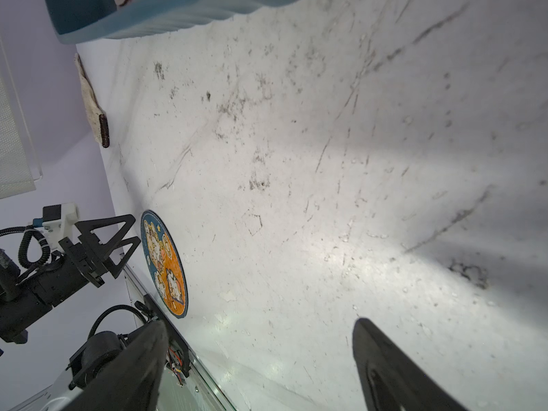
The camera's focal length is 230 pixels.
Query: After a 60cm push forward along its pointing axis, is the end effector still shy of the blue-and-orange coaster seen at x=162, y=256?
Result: no
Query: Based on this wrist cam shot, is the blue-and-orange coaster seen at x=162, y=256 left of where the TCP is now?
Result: yes
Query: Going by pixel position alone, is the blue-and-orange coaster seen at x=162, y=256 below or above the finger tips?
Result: above
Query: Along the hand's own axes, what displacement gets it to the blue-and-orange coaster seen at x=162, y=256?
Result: left by 16.2cm, down by 16.0cm, forward by 24.4cm
